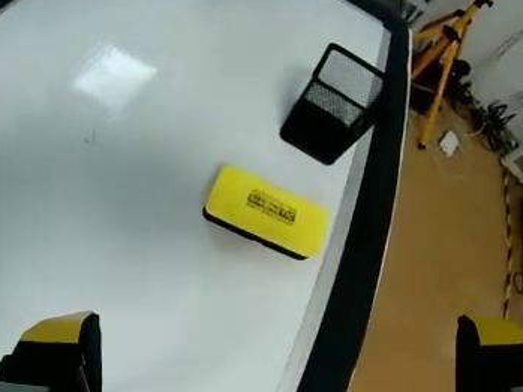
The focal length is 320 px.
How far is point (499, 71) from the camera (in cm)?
200.2
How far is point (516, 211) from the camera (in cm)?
187.9
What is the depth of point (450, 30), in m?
1.378
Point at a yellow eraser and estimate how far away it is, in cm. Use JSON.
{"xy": [246, 205], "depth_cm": 27.5}
